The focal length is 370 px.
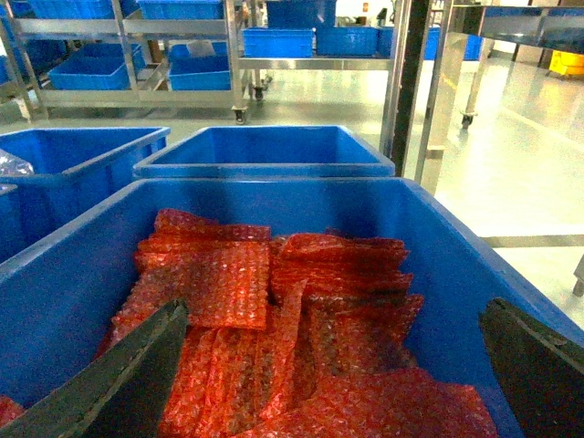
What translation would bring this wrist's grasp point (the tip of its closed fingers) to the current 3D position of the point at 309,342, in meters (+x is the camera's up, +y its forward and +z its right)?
(-0.079, 0.216, 0.000)

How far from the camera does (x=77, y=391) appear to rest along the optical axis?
2.58 inches

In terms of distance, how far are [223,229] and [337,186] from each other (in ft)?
0.491

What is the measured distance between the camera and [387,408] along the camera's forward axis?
211 millimetres

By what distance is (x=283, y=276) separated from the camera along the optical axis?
368 millimetres

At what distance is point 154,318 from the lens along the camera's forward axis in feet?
0.284

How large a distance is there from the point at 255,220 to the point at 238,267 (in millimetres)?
118

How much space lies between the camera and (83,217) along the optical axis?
1.084ft

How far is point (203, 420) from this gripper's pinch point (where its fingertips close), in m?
0.175

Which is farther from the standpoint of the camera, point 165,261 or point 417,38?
point 417,38

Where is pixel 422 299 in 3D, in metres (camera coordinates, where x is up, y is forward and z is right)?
(-0.073, 0.360, 0.122)

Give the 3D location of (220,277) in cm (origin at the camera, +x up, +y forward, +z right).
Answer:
(-5.0, 35.3, -7.6)

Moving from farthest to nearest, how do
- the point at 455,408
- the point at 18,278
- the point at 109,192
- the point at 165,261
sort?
the point at 109,192, the point at 165,261, the point at 18,278, the point at 455,408

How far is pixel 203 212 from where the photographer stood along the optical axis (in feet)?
1.516

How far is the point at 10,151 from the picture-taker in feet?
2.663

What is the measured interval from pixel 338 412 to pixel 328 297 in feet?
0.503

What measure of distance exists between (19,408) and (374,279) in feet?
0.964

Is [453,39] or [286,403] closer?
[286,403]

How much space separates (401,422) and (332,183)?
0.302 m

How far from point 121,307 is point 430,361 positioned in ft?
0.991

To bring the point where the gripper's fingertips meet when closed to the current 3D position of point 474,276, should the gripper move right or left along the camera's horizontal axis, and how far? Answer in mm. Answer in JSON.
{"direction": "right", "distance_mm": 119}

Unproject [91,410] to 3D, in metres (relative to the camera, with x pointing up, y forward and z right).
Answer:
(-0.031, 0.062, -0.035)

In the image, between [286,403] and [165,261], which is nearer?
[286,403]

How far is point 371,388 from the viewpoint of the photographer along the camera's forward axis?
0.228 metres

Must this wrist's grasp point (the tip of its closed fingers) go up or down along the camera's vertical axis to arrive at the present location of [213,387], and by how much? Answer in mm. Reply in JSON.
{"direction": "down", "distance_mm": 88}

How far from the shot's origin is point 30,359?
24.8cm

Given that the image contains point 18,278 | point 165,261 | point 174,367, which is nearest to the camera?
point 174,367
